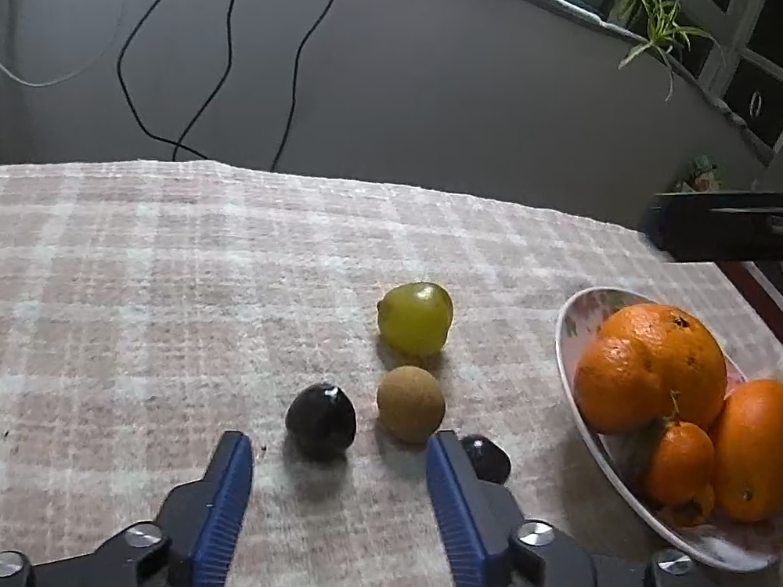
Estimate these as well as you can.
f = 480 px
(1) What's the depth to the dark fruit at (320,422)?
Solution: 157 mm
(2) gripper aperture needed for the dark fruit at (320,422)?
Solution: 23 mm
